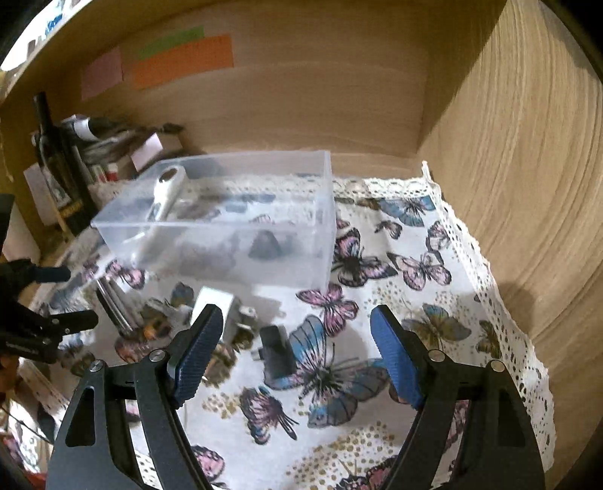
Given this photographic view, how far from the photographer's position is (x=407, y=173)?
1.250 feet

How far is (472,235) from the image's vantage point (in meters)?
0.206

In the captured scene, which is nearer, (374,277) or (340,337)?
(340,337)

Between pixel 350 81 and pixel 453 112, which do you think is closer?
pixel 453 112

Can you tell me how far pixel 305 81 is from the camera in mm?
295

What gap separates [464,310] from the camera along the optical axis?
17.8 cm

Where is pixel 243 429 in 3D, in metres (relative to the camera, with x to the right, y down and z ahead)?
(-0.035, 0.122, 0.120)

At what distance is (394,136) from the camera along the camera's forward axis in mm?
339

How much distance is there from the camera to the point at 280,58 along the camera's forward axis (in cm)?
26.9

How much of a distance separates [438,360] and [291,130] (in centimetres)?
38.2

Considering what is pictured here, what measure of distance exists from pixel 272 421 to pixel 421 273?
0.198 metres

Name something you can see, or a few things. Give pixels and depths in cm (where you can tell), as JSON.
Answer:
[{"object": "clear plastic bin", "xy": [226, 241]}, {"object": "dark bottle", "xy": [57, 158]}, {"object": "white charger", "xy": [216, 296], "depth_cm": 16.6}, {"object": "butterfly cloth", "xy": [415, 302], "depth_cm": 19.3}, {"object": "small black block", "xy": [277, 356], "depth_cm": 16.4}]

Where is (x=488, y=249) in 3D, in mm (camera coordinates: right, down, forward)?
(197, 0, 177)

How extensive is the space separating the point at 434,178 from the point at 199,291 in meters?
0.343

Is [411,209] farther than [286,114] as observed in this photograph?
No

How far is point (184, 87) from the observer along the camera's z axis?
29.8 cm

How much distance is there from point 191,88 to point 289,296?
0.377 metres

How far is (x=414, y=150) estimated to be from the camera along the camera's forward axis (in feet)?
1.138
